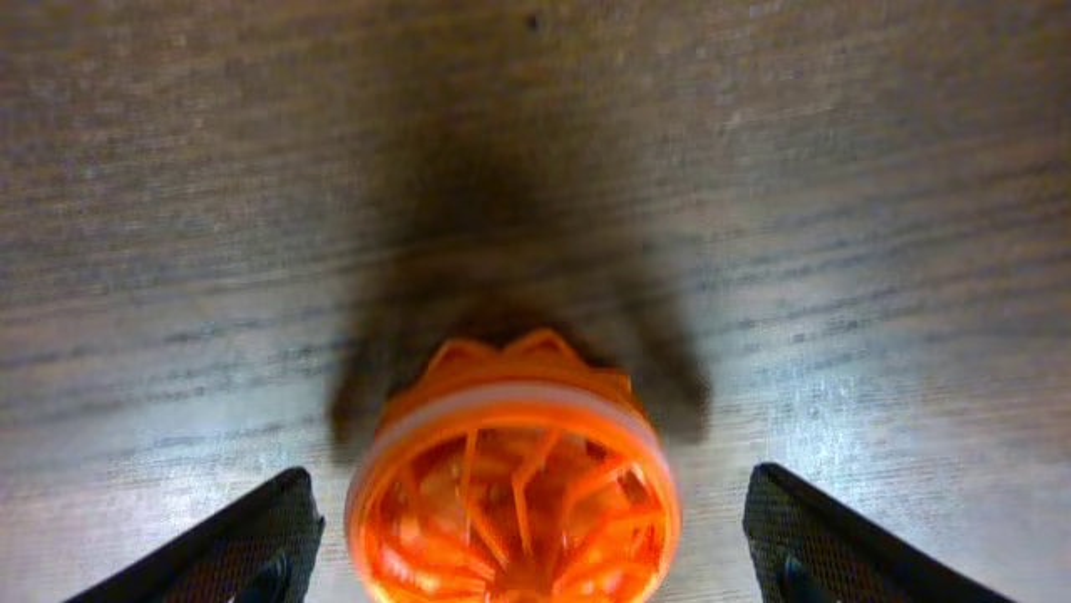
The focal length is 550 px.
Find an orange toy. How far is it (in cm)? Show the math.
Pixel: (514, 503)
Edges: (363, 466), (666, 466)
Apparent span = 666 - 363 = 303 px
Real span ~ 4.4 cm
Distance = focal length * real span / apparent span = 550 * 4.4 / 303 = 8.0 cm
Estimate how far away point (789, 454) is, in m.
0.107
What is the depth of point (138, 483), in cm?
10.4
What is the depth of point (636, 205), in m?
0.087
